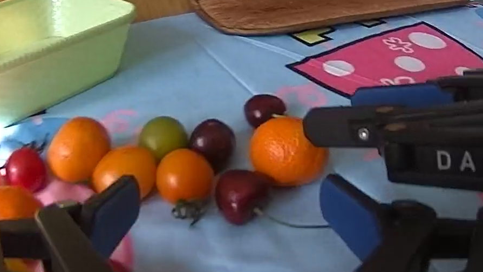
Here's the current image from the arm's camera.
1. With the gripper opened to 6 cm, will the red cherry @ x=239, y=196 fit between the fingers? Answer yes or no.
yes
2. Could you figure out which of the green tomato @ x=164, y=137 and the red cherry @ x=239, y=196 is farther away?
The green tomato lies farther out.
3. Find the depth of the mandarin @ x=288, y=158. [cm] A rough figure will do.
I'd say 19 cm.
